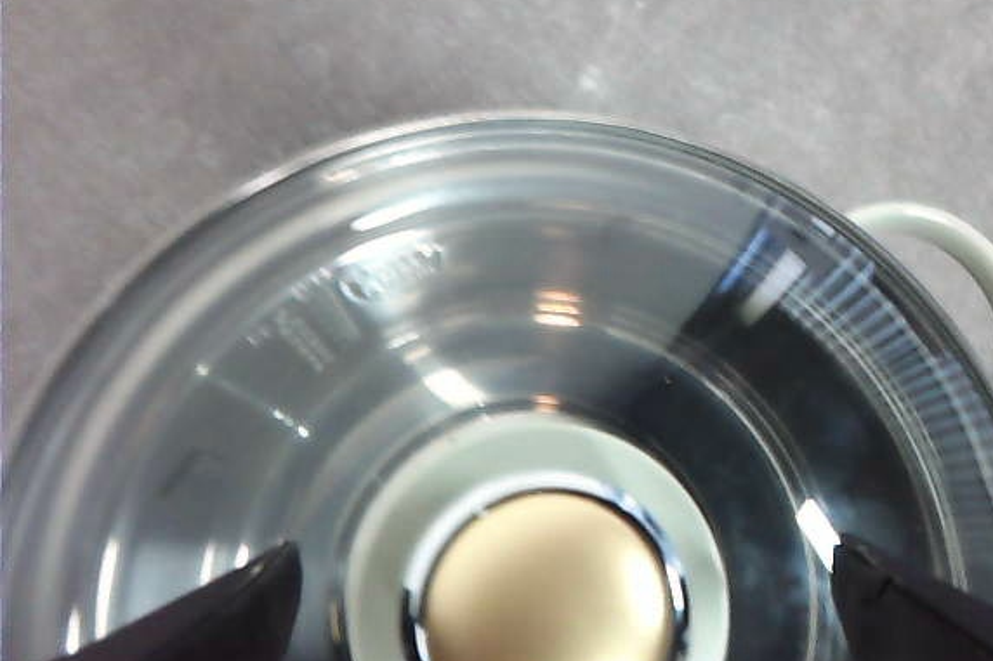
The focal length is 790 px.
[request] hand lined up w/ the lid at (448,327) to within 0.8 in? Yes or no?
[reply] No
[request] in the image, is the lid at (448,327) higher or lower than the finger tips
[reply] Higher
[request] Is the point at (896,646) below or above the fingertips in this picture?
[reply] Below
